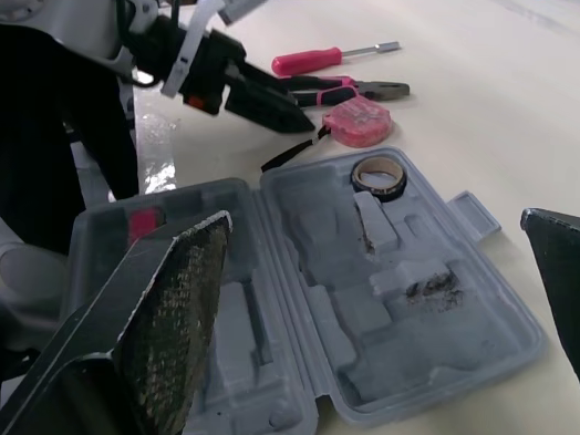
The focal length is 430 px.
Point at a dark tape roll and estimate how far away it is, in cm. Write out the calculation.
Pixel: (385, 193)
Edge pixels: (353, 167), (405, 187)
Apparent span = sqrt((405 - 353)^2 + (187 - 167)^2) = 56 px
Real span: about 4.4 cm
Distance from the camera = focal length * real span / apparent span = 430 * 4.4 / 56 = 33.8 cm
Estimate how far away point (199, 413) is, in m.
0.208
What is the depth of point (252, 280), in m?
0.267
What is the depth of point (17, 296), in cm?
35.4
